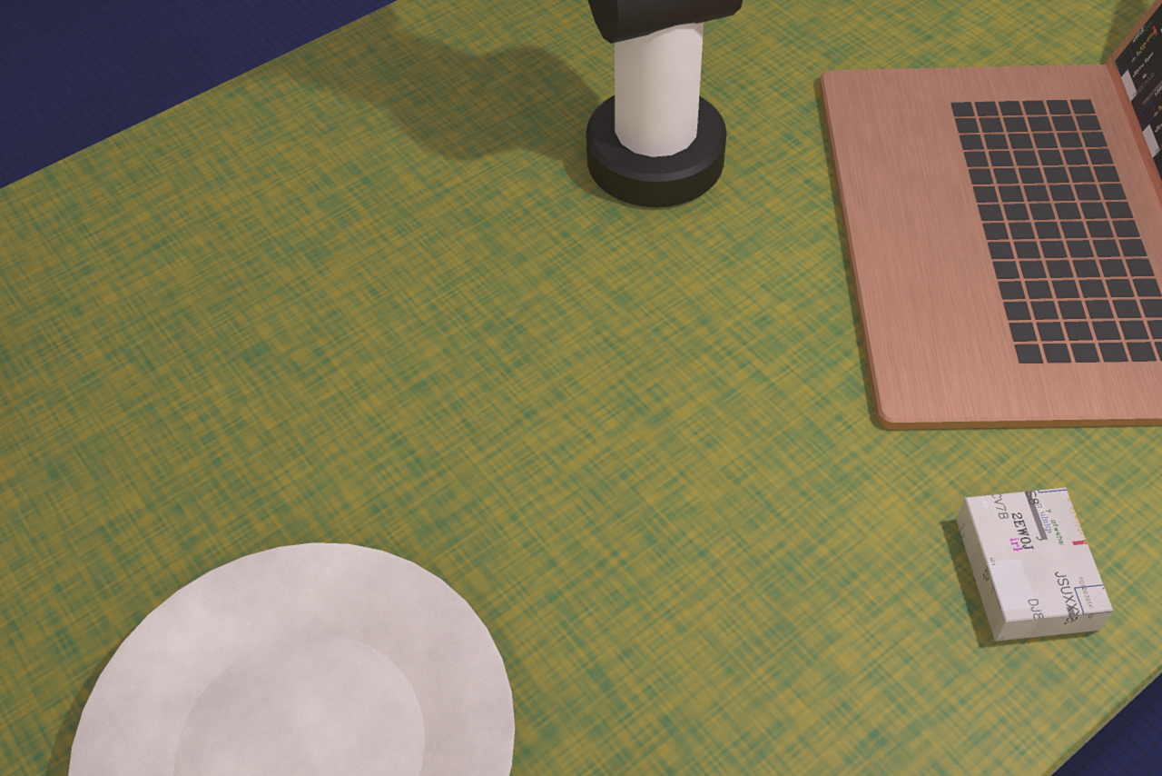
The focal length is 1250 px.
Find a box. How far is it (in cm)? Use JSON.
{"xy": [1032, 564], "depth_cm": 74.0}
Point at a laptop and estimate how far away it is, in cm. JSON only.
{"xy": [1007, 237], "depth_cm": 91.4}
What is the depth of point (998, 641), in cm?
74.0
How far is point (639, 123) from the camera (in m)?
0.920
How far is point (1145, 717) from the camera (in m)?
1.543
